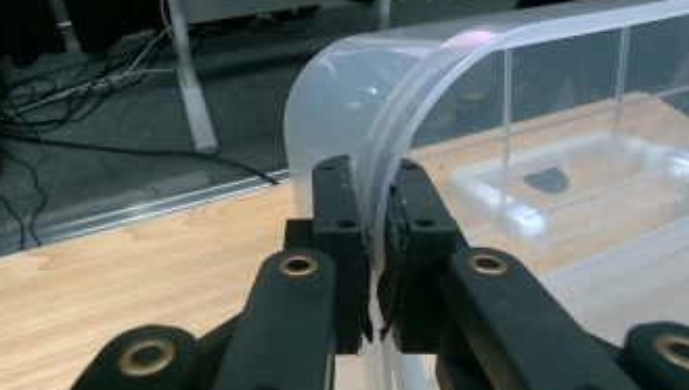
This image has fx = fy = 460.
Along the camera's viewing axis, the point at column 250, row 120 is 1.57 m out.
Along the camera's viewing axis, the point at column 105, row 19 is 1.75 m out.
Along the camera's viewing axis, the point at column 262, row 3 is 1.58 m out.
